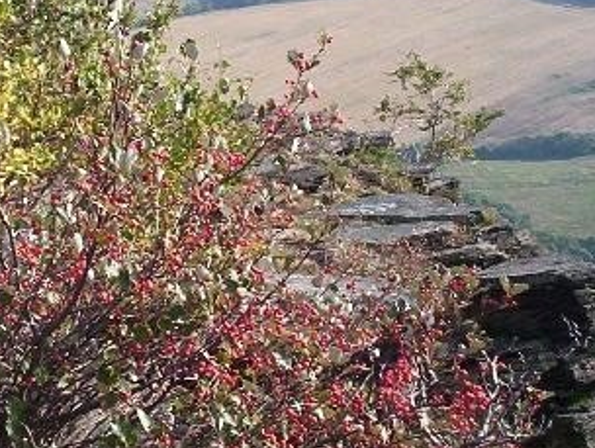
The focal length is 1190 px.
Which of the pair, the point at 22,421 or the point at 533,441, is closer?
the point at 22,421

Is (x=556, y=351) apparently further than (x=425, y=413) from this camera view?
Yes

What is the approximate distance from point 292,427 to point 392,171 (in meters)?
20.5

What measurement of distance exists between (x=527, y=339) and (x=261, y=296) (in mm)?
9620

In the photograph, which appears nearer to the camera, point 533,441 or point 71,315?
point 71,315

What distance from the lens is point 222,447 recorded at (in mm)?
10901

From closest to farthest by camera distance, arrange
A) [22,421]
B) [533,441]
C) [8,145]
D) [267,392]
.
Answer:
[22,421] → [267,392] → [8,145] → [533,441]

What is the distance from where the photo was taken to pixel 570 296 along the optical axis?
20276 millimetres

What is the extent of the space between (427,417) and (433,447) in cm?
84

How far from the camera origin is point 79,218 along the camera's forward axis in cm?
1070

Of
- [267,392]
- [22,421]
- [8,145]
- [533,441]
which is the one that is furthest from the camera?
[533,441]

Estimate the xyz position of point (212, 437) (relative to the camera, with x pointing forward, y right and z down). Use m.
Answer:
(11.43, -0.82, 2.04)

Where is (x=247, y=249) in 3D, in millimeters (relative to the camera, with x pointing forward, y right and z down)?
(11505, -483, 243)

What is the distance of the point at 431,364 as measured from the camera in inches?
588

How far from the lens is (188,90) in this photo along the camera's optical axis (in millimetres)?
11836

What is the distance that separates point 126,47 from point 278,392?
152 inches

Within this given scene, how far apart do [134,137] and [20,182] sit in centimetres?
327

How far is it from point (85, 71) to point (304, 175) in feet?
45.7

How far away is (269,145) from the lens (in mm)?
12393

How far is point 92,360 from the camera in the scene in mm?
10814

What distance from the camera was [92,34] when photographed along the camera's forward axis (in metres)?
19.7

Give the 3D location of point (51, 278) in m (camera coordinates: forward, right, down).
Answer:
(10.50, -2.19, 0.49)

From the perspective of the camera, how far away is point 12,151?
14957 millimetres
